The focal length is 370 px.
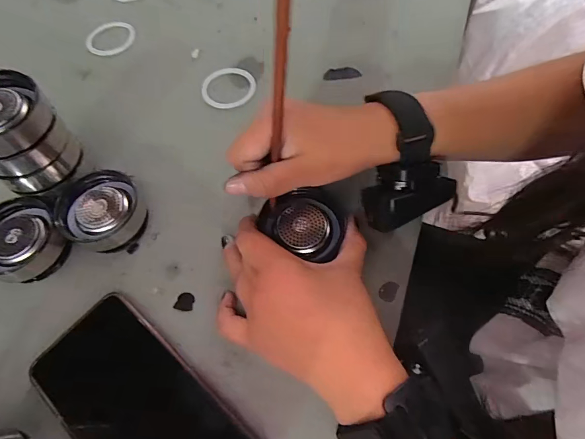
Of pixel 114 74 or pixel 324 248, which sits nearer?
pixel 324 248

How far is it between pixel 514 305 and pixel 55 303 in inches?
14.29

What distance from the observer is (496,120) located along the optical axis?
27.4cm

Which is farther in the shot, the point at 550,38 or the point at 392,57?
the point at 550,38

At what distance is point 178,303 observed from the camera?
0.286m

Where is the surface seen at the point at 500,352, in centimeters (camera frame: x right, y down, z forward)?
(15.3, 9.7, 27.5)

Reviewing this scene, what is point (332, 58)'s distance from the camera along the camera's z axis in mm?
393

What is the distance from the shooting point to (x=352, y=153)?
0.255 metres

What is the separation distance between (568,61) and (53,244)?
1.397 ft

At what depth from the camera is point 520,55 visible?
514mm

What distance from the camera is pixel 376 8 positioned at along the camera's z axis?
439mm

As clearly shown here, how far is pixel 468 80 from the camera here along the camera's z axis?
556 millimetres

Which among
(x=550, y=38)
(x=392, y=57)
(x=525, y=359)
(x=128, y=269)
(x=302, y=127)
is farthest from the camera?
(x=550, y=38)

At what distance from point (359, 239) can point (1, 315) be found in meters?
0.280

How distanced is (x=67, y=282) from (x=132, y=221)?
67mm

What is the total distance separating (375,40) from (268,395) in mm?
367

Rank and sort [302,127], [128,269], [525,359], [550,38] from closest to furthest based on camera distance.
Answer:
[302,127], [525,359], [128,269], [550,38]

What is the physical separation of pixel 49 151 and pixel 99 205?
54 millimetres

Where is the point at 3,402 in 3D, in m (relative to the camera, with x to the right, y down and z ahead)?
(-0.199, 0.126, 0.258)

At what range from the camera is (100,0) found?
46.8cm

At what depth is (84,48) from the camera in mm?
418

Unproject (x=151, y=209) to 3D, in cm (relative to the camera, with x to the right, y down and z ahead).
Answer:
(-12.2, -0.8, 32.5)
